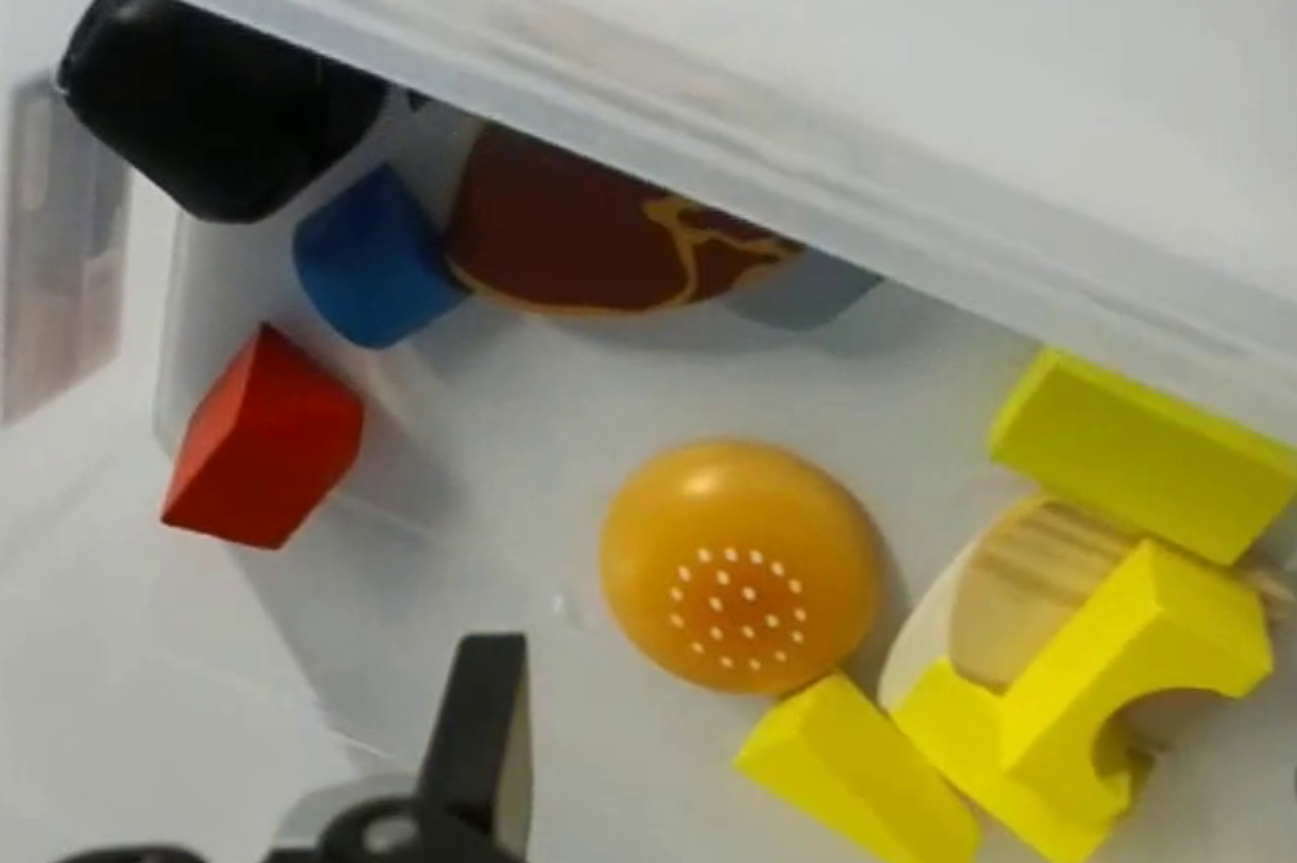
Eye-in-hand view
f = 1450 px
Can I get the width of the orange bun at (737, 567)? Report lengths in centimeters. Best guess: 7.2 cm.
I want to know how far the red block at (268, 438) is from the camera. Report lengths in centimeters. I'd estimate 34.1 cm.
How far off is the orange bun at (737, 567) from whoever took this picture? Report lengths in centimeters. Its depth is about 35.1 cm.
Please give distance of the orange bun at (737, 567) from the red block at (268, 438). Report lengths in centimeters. Just about 11.5 cm.
